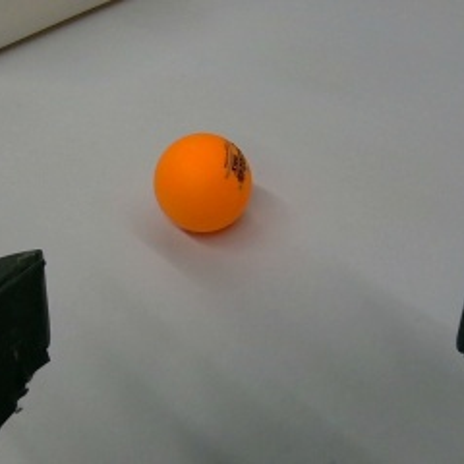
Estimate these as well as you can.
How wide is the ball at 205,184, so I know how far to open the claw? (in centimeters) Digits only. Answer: 3.9
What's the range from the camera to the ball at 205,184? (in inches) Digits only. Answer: 6.1
